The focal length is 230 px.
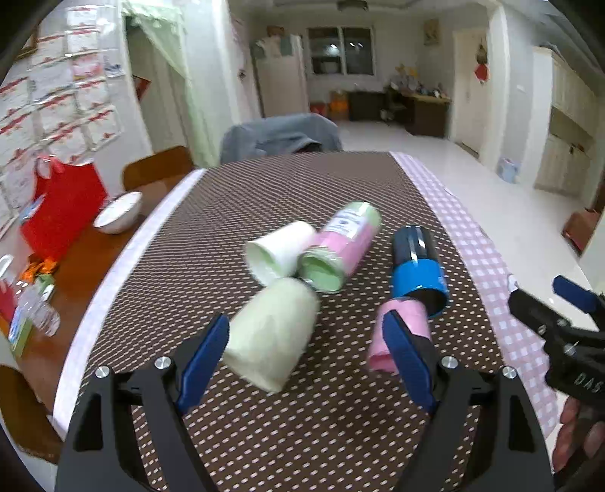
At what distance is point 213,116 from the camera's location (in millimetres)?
1885

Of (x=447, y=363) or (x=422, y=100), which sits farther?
(x=422, y=100)

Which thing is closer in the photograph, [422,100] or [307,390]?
[307,390]

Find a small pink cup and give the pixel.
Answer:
(407,326)

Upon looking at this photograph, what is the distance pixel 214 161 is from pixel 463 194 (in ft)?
8.336

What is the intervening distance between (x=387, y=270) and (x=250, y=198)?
340 mm

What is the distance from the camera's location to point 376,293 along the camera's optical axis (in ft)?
0.952

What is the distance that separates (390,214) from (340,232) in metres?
0.182

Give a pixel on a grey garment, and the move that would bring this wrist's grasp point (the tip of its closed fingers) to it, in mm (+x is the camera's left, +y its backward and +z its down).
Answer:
(280,134), offset (98, -733, -519)

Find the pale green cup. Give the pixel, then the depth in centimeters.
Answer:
(272, 337), 19.0 centimeters

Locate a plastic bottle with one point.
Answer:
[38, 307]

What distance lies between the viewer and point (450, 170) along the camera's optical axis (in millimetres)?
2176

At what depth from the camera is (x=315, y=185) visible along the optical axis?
518 mm

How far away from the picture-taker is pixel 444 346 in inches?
8.63

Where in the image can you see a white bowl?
(117, 212)

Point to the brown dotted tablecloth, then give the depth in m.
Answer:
(303, 435), 0.173 m

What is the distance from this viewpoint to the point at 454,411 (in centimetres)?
4.6

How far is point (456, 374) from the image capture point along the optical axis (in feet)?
0.202

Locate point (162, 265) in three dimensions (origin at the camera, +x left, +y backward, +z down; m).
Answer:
(0.264, -0.373, 0.022)

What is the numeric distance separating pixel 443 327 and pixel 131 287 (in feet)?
1.638

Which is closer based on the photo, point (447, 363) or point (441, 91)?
point (447, 363)

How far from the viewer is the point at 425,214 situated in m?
0.399

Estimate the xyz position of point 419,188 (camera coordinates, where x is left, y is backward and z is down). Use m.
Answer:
(-0.266, -0.476, -0.149)
